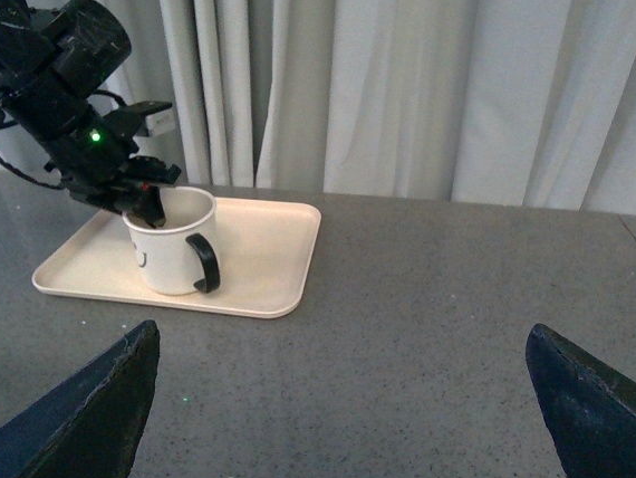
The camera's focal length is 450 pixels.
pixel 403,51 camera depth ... 54 cm
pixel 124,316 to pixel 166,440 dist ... 16 cm
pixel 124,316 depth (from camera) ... 45 cm
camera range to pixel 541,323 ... 45 cm
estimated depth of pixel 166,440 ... 34 cm
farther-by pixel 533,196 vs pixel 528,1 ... 14 cm
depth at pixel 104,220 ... 60 cm
